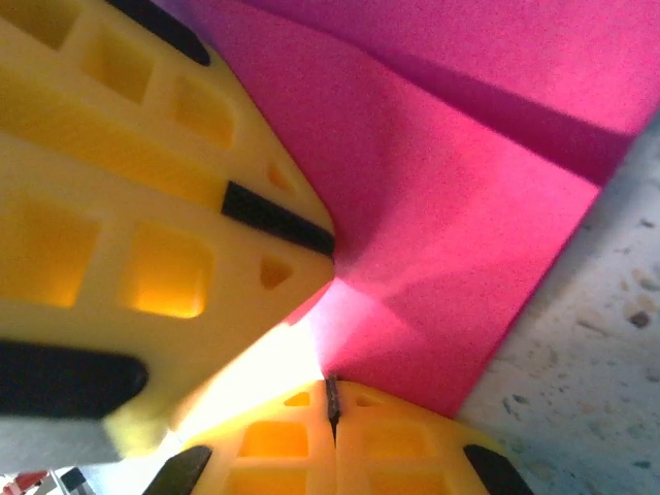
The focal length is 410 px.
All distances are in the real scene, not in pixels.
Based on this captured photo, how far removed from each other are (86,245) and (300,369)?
67 mm

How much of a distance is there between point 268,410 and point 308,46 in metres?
0.062

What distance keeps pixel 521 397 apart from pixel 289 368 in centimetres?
5.8

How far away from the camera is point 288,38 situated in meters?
0.061

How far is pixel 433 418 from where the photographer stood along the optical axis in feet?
0.234

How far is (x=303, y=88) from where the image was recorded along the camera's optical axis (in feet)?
0.208

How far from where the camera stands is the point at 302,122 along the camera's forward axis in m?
0.066

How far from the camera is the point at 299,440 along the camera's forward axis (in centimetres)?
7.1

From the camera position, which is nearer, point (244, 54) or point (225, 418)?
point (244, 54)

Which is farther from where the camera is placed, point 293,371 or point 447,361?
point 293,371

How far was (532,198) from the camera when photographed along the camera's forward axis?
0.165ft

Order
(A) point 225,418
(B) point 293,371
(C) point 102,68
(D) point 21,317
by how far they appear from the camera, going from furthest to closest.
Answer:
1. (A) point 225,418
2. (B) point 293,371
3. (C) point 102,68
4. (D) point 21,317

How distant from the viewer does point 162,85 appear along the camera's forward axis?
2.14 inches

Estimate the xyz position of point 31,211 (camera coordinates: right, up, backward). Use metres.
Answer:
(-0.029, 0.004, -0.039)

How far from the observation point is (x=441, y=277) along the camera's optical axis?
0.203 ft

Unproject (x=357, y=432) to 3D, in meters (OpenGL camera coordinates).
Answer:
(0.004, -0.030, -0.067)

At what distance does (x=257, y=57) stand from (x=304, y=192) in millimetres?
23

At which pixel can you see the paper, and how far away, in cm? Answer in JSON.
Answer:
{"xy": [443, 228], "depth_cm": 5.9}
